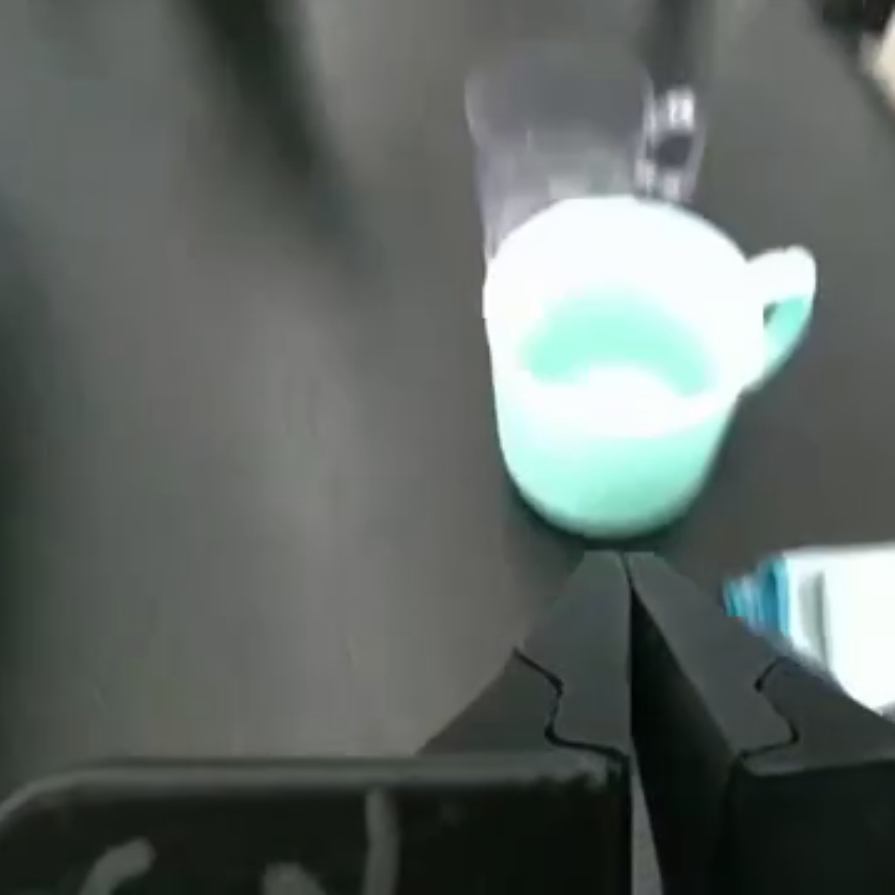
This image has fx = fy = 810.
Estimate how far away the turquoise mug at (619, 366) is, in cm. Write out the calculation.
Actual span: about 8.1 cm
Edges: (485, 321), (735, 406)
Span in pixels = sqrt((735 - 485)^2 + (406 - 321)^2) = 264 px
Distance = focal length * actual span / span in pixels = 810 * 8.1 / 264 = 24.9 cm
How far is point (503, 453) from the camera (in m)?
0.33
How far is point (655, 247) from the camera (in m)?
0.27
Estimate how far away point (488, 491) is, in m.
0.32
